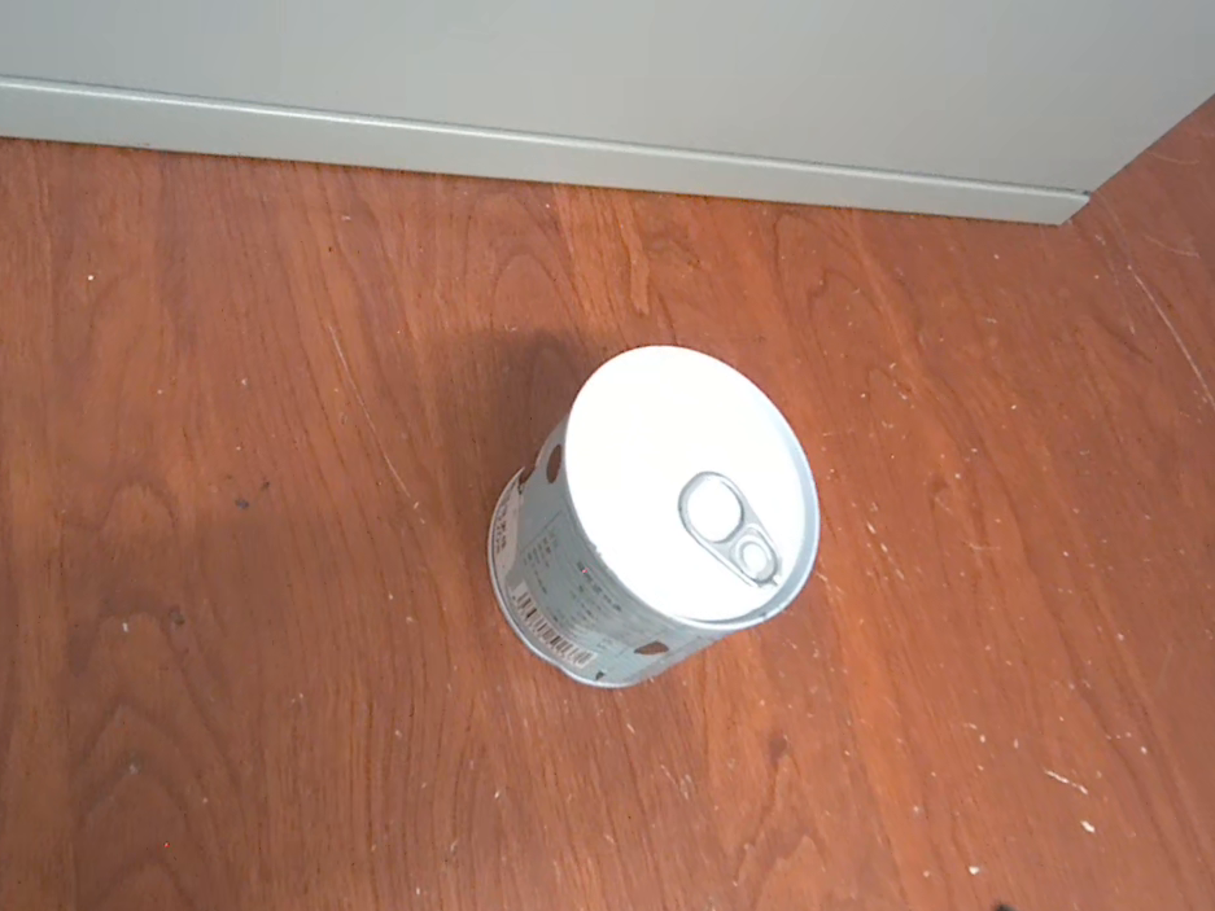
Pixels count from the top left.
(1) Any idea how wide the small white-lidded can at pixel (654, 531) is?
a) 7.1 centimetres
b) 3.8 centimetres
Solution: a
